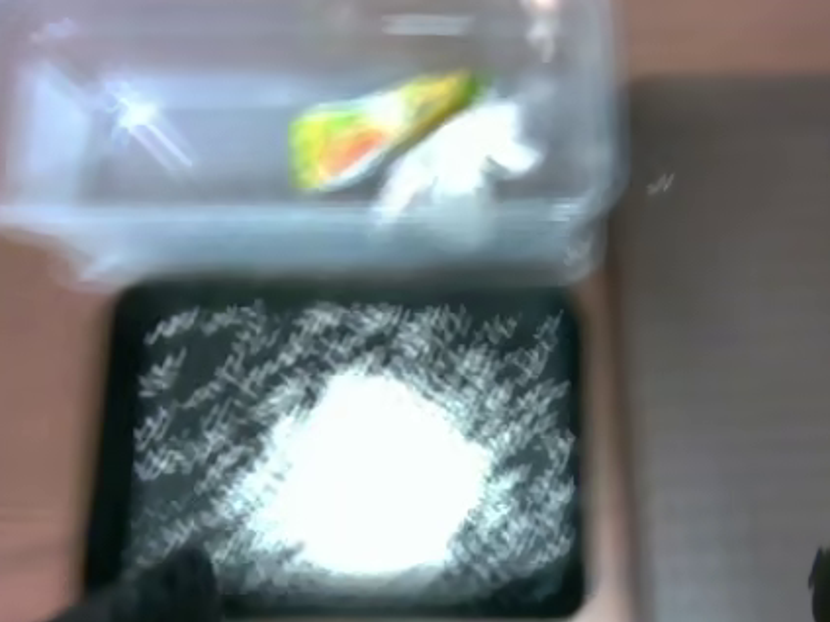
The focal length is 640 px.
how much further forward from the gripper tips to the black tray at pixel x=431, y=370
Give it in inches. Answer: 10.7 inches
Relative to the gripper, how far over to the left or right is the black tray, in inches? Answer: left 1.9 inches
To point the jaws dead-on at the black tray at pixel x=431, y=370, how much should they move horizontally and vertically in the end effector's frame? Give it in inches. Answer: left 1.9 inches, down 4.3 inches
